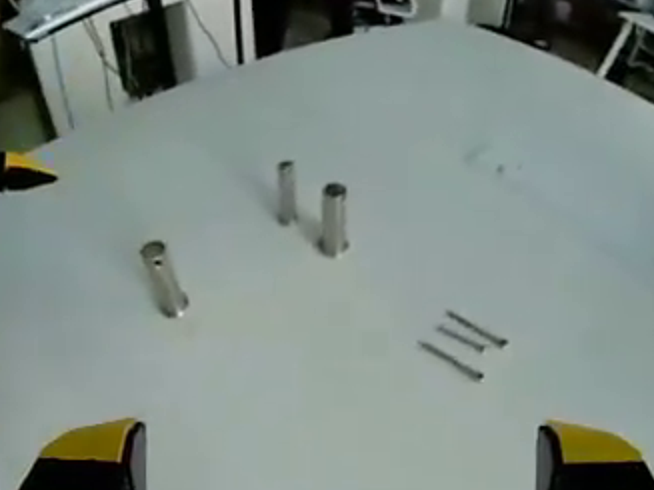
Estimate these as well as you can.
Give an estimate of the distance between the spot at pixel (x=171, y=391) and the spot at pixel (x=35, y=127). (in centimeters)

Around 275.3 centimeters.

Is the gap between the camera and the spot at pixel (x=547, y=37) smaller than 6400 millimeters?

yep

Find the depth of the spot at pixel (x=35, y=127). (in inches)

Roughly 86.2 inches.

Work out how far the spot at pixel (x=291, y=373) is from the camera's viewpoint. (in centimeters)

The spot at pixel (x=291, y=373) sits about 28.6 centimeters away.

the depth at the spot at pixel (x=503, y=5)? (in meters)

It's about 3.226 meters away.

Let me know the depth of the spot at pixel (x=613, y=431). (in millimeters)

240 millimeters.

